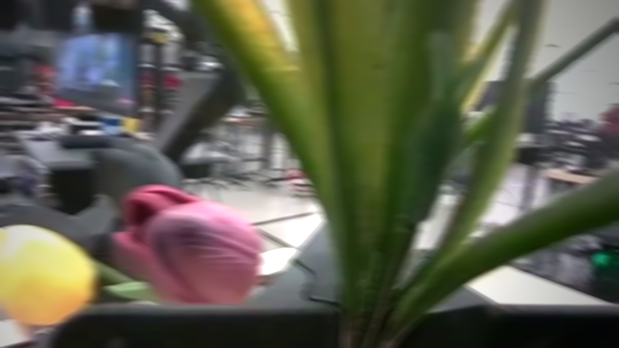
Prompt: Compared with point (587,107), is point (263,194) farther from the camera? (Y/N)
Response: Y

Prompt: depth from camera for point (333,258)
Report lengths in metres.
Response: 0.07 meters

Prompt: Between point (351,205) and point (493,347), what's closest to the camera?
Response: point (493,347)

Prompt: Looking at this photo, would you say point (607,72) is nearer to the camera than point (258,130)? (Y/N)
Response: Y

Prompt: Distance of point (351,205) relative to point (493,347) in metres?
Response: 0.04 meters

